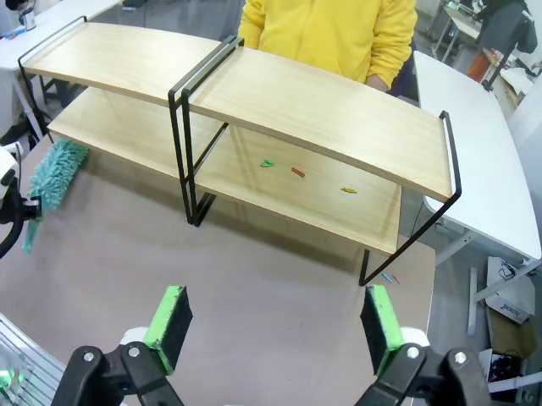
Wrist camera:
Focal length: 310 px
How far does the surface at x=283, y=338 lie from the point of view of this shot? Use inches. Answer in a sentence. From the viewpoint of this photo, the surface at x=283, y=338 is 22.3in away.
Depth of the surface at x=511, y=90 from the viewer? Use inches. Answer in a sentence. In camera coordinates, the surface at x=511, y=90 has a depth of 59.2in.
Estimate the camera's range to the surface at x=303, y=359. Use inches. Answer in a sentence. The surface at x=303, y=359 appears at a camera distance of 21.6in.
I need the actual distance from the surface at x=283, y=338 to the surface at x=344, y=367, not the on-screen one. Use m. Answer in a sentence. Taking depth into account, the surface at x=283, y=338 and the surface at x=344, y=367 are 0.140m apart.
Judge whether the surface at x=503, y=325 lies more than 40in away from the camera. Yep
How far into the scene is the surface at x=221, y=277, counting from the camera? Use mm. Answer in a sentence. The surface at x=221, y=277 lies at roughly 616mm from the camera.
